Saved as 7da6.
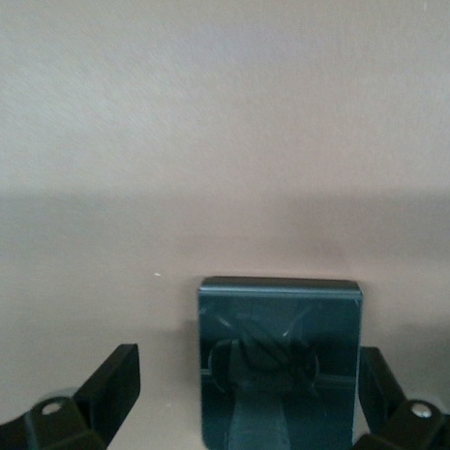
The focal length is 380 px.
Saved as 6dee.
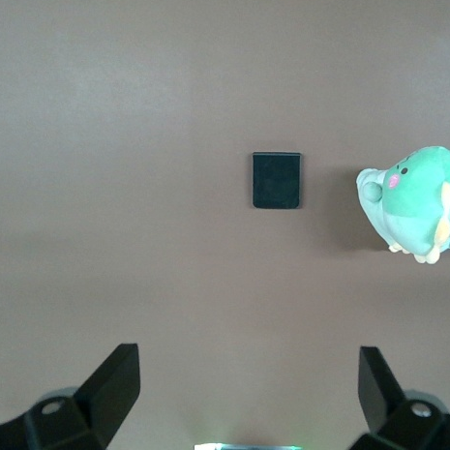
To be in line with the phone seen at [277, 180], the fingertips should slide 0.015 meters to the right.
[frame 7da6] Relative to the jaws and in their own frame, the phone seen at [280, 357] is 0.012 meters to the right, 0.001 meters down and 0.000 meters forward.
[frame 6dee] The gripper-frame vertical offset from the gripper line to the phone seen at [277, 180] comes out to 0.071 meters up.
